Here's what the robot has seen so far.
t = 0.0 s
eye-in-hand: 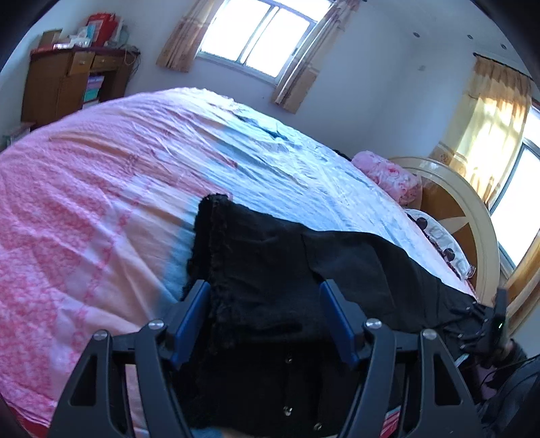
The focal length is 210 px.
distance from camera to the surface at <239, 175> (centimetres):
32.0
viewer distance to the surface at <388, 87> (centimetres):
182.1
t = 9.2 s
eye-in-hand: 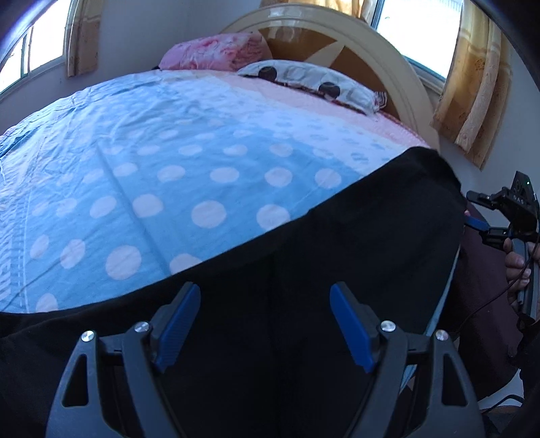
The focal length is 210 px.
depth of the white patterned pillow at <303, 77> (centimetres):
63.1
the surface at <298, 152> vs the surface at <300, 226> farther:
surface at <298, 152>
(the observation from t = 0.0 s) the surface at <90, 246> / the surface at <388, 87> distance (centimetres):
307.9
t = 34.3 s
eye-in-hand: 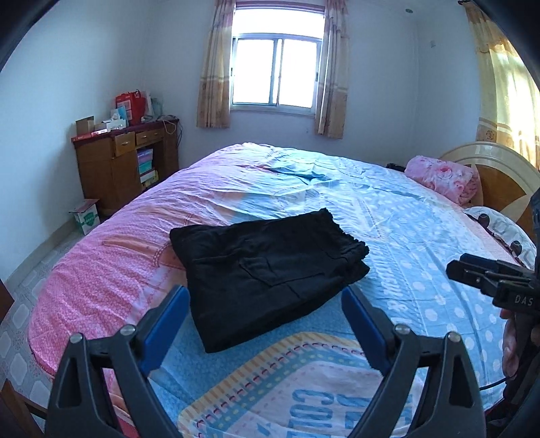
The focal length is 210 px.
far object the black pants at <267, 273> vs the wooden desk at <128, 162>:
wooden desk
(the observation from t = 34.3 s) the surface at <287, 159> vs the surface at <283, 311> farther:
surface at <287, 159>
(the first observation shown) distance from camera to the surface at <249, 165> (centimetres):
37.3
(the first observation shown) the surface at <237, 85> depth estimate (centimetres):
178.4
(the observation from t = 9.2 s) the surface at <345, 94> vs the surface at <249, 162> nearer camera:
surface at <249, 162>
